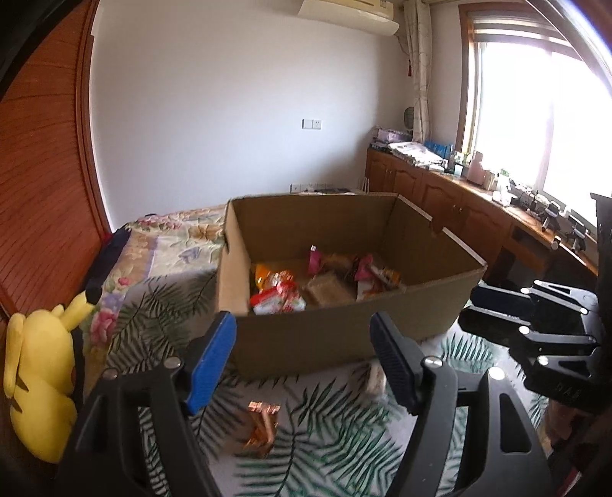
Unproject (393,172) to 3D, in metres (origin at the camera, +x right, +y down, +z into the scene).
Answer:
(0.759, -0.695, 1.814)

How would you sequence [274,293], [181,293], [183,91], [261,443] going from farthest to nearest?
[183,91], [181,293], [274,293], [261,443]

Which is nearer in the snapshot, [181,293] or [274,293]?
[274,293]

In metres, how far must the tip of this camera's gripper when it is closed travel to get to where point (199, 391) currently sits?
0.075

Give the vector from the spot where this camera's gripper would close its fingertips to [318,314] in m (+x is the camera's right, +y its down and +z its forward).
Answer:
(0.011, 0.013, 0.049)

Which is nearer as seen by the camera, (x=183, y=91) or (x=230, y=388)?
(x=230, y=388)

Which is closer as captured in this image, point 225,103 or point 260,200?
point 260,200

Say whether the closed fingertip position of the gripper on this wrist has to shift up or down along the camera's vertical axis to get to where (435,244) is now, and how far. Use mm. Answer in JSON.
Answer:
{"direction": "up", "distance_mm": 48}

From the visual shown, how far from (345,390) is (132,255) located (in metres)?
0.896

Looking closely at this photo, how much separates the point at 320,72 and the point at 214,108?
3.073ft

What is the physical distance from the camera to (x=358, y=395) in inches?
8.81

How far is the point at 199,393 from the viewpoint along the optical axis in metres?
0.065

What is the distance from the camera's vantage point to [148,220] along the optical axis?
104.7 centimetres

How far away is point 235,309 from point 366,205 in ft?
0.963

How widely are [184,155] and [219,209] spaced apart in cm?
87.0

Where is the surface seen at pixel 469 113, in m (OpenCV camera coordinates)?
(1.318, -1.123, 1.271)

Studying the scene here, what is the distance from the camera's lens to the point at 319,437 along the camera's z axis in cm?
18.2

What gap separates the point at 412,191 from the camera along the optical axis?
64.91 inches

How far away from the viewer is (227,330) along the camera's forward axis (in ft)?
0.337

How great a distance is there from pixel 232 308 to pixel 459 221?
4.972 ft

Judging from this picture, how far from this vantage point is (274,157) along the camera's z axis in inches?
74.83

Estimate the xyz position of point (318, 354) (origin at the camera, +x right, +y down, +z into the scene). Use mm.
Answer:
(14, 103, 223)

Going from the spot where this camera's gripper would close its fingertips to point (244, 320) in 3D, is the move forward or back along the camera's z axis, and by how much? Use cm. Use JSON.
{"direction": "forward", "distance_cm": 3.6}

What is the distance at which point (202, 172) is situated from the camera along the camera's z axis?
1770 mm

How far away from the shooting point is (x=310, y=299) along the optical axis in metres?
0.337

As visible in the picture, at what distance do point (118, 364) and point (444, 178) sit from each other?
5.700 ft

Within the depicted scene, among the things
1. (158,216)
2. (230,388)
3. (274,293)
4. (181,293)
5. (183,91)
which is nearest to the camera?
(230,388)
